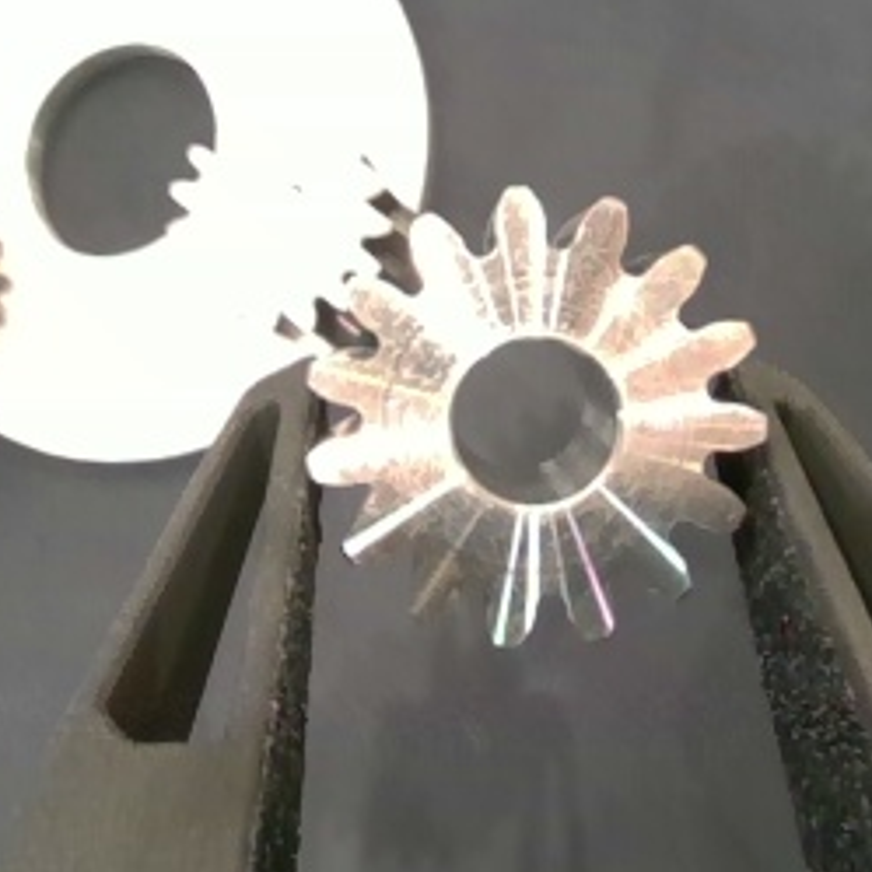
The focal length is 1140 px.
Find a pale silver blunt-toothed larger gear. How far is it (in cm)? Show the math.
Location: (509, 551)
Edges: (347, 293), (717, 528)
Span in pixels = sqrt((717 - 347)**2 + (528 - 293)**2) = 438 px
True span ~ 4.0 cm
Distance = focal length * true span / span in pixels = 1140 * 4.0 / 438 = 10.4 cm
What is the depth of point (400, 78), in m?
0.244
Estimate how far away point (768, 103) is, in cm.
23.3
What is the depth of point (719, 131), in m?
0.235
